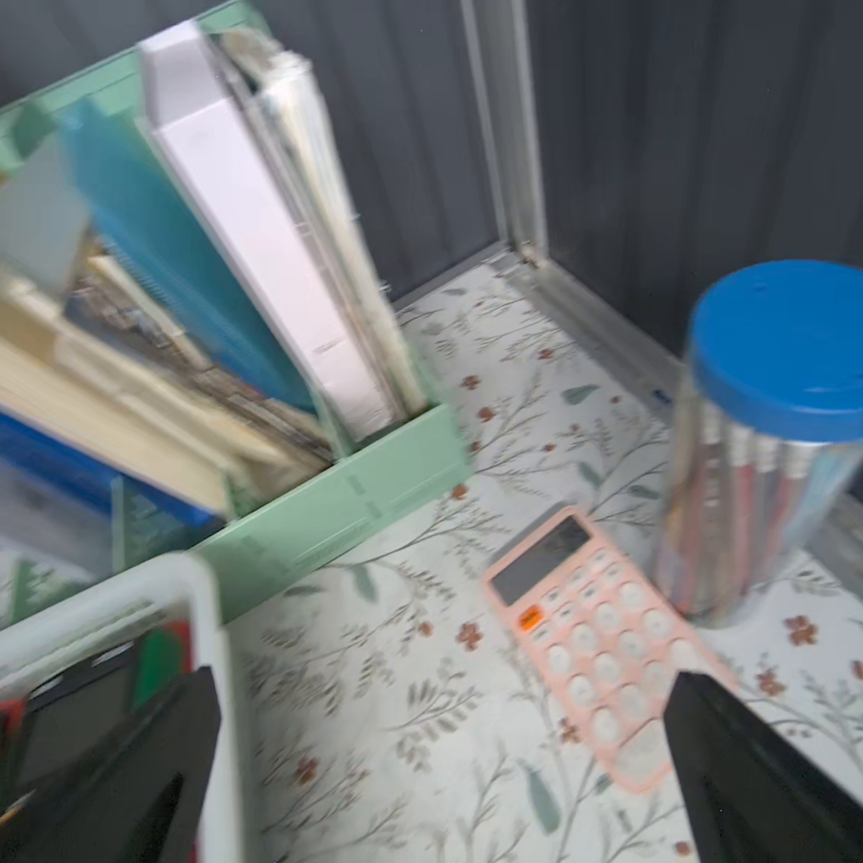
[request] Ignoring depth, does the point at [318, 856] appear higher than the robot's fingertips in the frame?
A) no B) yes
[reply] A) no
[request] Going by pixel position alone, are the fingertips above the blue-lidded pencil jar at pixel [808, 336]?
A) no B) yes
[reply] A) no
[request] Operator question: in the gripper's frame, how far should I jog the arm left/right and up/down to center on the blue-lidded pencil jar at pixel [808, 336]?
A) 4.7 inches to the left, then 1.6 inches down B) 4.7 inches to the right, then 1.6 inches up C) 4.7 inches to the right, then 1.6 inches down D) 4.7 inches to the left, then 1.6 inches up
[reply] B) 4.7 inches to the right, then 1.6 inches up
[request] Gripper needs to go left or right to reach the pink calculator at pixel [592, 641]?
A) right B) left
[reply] A) right
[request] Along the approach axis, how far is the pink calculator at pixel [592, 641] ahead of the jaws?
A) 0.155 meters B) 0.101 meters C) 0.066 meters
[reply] A) 0.155 meters
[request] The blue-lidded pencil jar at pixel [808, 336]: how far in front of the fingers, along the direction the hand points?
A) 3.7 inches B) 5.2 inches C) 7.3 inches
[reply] A) 3.7 inches
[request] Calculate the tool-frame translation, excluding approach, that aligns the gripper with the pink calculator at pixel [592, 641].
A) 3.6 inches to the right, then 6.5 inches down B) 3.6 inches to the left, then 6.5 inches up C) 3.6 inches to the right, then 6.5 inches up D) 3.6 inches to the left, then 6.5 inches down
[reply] A) 3.6 inches to the right, then 6.5 inches down
